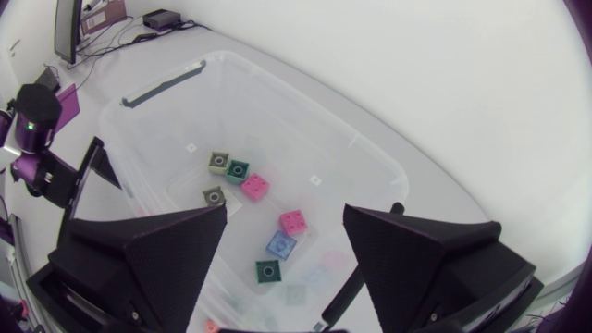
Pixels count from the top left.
Along the camera's viewing axis, point <187, 271> is 6 centimetres out.
In this image, the depth of point <155, 166> is roughly 32 centimetres.
Of point <263, 299> and point <408, 108>, the one in front from the camera's view is point <263, 299>.
